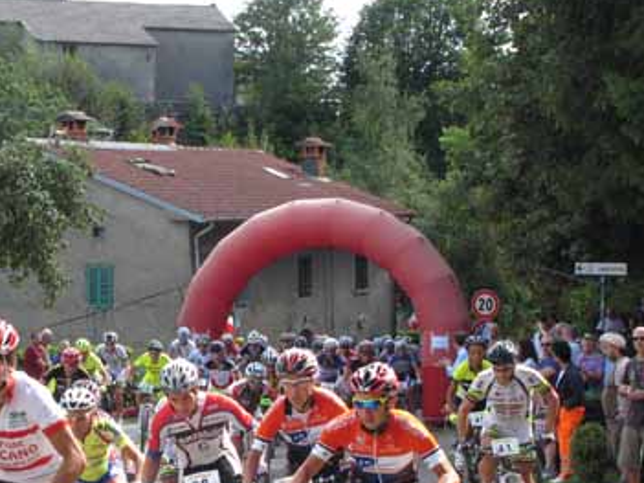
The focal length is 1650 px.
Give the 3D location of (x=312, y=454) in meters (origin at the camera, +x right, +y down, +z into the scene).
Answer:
(-0.05, 1.24, 9.62)

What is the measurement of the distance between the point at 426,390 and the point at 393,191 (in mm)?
48776

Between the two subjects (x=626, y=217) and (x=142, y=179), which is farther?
(x=142, y=179)

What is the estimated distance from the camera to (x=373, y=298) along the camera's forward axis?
2247 inches

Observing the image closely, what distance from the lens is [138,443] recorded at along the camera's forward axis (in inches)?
1044

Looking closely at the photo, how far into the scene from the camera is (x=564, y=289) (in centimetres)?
3749

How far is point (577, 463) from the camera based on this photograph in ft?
67.7

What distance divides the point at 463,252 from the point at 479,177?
24.5 metres

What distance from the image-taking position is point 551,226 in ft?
109

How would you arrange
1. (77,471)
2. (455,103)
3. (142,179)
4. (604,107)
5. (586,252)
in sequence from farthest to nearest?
1. (142,179)
2. (455,103)
3. (586,252)
4. (604,107)
5. (77,471)

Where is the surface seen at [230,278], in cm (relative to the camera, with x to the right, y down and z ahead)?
(-193, 77, 3463)

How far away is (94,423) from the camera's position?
1213 centimetres

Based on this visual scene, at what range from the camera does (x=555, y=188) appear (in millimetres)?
29064

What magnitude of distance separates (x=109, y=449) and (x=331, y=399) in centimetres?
183

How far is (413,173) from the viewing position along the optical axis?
262 ft

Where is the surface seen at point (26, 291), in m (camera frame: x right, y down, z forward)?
(-9.56, 1.60, 52.88)

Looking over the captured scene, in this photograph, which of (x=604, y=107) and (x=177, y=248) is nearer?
(x=604, y=107)

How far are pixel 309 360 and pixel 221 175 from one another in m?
48.8

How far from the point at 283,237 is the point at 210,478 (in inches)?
935

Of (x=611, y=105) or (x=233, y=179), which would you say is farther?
(x=233, y=179)

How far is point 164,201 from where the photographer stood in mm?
53033

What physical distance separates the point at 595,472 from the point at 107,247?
34723mm

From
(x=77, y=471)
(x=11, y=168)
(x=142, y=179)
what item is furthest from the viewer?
(x=142, y=179)
